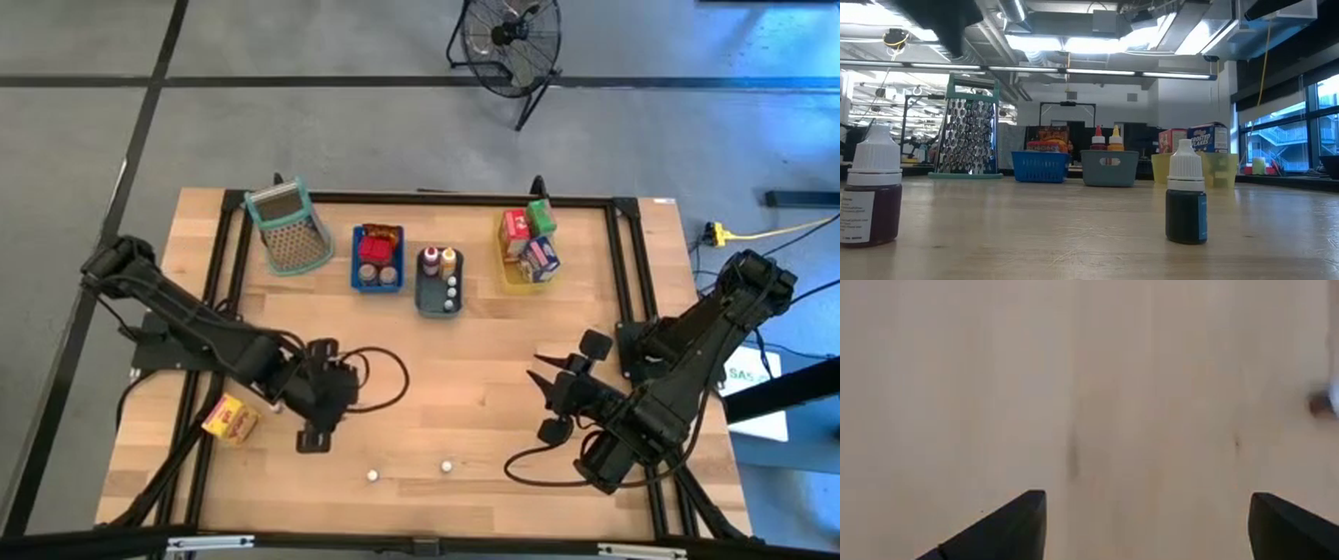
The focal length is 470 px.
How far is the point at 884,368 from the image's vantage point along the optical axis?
258 millimetres

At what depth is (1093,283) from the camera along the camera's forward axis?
0.260m

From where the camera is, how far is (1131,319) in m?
0.258

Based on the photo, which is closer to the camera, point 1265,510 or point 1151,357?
point 1265,510

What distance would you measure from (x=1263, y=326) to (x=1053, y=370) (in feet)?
0.388

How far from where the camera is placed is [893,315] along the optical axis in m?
0.260

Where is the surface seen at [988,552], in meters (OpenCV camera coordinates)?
(-0.016, 0.021, 0.073)

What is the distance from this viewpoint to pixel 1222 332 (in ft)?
0.844

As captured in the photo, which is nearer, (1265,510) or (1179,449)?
(1265,510)

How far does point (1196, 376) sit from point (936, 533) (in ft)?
0.537

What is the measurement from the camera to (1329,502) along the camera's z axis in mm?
248

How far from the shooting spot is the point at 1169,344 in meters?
0.257

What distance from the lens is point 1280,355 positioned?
256 mm

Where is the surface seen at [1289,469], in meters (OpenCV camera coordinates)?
(0.109, 0.027, 0.250)

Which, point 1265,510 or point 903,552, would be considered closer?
point 1265,510

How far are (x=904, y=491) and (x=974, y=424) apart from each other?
51mm

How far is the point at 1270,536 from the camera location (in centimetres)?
9.3

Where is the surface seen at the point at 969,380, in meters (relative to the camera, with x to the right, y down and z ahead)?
(-0.065, -0.021, 0.257)

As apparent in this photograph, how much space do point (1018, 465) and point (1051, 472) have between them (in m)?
0.018

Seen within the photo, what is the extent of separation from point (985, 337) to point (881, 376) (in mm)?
60

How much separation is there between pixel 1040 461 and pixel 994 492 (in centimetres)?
3.0
